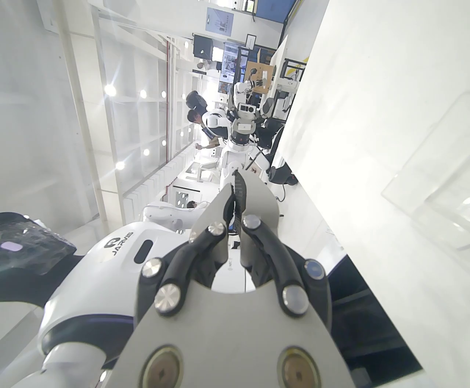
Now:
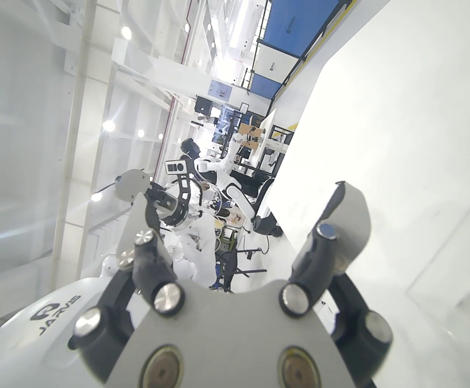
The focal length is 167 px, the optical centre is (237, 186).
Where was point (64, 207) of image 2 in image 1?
[96, 177]
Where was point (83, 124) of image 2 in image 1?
[85, 92]
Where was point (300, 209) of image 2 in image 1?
[308, 148]
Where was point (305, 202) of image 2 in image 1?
[314, 140]
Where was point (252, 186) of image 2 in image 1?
[265, 137]
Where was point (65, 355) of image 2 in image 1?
[134, 265]
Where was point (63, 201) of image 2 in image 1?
[93, 172]
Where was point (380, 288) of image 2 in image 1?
[369, 201]
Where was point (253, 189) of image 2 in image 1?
[267, 139]
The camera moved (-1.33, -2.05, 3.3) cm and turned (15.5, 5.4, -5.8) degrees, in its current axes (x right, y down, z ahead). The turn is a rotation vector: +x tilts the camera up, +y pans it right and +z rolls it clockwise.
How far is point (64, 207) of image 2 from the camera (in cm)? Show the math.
Same point in image 1: (96, 177)
Lens distortion: too large to triangulate
Depth: about 317.6 cm
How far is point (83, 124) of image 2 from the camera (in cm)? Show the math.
Same point in image 1: (85, 92)
Lens distortion: too large to triangulate
Depth: about 304.5 cm
